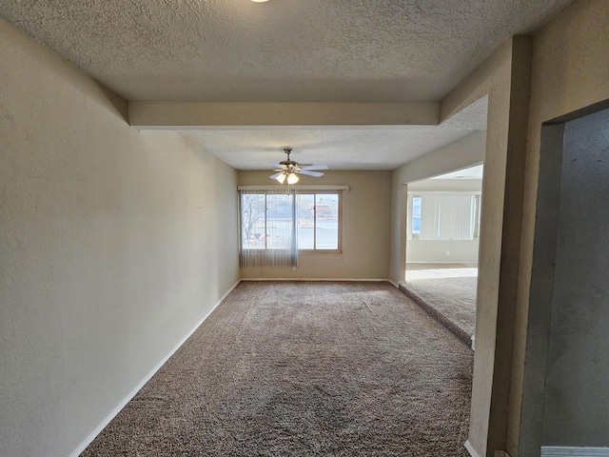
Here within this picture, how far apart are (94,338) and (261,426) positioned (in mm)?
1234

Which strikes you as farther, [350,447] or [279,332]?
[279,332]

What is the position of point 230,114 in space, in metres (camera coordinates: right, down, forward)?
(-0.56, -0.87, 2.00)

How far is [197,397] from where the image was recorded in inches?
80.9

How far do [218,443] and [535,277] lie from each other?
201 cm

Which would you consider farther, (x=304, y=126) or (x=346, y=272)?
(x=346, y=272)

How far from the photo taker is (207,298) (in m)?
3.70

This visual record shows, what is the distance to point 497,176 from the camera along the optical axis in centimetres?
135

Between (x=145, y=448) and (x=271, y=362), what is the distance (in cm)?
114

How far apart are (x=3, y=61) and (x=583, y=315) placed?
309cm

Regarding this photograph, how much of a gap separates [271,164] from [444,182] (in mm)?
4772

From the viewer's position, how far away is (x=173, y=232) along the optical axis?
271cm

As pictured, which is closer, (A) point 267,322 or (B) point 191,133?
(B) point 191,133

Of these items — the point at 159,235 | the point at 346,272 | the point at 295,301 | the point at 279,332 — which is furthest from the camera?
the point at 346,272

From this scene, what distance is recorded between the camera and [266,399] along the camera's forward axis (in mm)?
2031

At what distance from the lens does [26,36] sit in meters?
1.24

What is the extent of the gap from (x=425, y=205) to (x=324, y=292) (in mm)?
4038

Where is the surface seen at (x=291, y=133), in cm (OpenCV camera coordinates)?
(-14, -102, 282)

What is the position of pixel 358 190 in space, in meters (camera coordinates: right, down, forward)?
(1.11, -0.78, 5.43)

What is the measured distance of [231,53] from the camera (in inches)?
54.1

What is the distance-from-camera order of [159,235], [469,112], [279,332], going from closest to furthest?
[469,112]
[159,235]
[279,332]

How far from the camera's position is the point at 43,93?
4.42 feet

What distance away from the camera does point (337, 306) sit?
4074 mm
